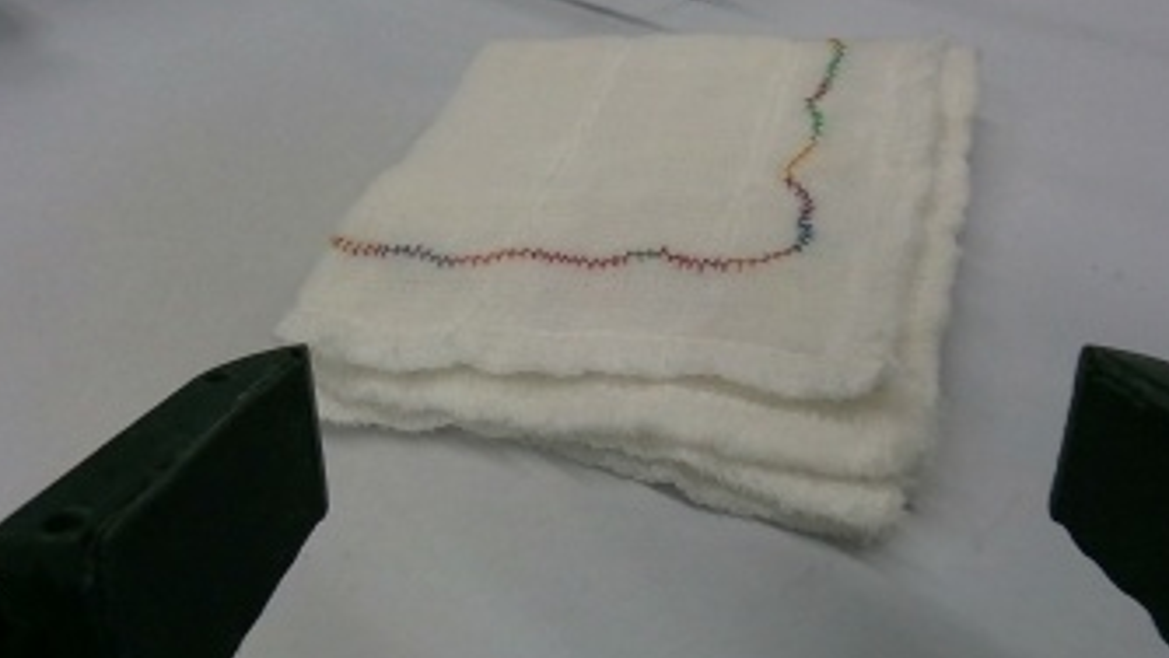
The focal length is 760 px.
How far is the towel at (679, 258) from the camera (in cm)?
18.2
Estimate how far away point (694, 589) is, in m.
0.141
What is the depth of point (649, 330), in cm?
16.2
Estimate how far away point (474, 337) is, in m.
0.167
